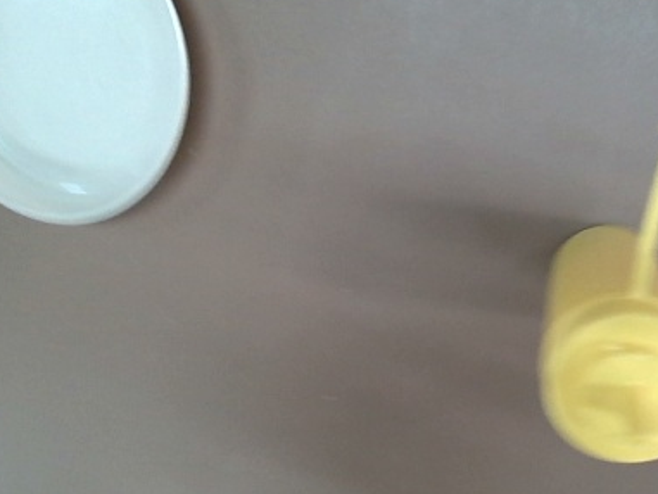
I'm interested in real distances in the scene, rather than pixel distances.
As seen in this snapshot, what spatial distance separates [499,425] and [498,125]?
0.196m

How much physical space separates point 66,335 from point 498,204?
335mm

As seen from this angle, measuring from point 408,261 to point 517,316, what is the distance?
3.03 inches

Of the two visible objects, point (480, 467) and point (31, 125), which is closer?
point (480, 467)

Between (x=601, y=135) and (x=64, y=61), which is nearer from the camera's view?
(x=601, y=135)

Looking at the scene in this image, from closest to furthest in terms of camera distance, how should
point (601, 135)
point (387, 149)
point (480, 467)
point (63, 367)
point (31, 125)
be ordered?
point (601, 135), point (387, 149), point (480, 467), point (31, 125), point (63, 367)

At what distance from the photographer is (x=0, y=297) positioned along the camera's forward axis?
535 millimetres

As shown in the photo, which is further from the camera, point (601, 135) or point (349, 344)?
point (349, 344)

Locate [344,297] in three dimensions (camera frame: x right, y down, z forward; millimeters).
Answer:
(11, 34, 443)

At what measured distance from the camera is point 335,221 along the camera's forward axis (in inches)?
16.99

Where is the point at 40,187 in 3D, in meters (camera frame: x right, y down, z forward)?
(-0.193, -0.039, 0.484)

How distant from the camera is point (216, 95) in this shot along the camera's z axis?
439 millimetres

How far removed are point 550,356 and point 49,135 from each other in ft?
1.227

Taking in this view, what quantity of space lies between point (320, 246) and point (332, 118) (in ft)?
0.268

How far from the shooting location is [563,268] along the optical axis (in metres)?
0.343

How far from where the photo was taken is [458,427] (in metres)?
0.439

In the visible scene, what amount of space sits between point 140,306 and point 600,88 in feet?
1.118

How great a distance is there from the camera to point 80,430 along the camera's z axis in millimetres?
544

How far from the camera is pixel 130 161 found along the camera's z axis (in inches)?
18.09

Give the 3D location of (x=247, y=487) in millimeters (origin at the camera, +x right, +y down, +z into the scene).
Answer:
(-60, 182, 507)

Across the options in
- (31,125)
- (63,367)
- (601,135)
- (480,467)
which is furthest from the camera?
(63,367)

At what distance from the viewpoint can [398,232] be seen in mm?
419

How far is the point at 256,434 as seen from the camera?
0.492 metres
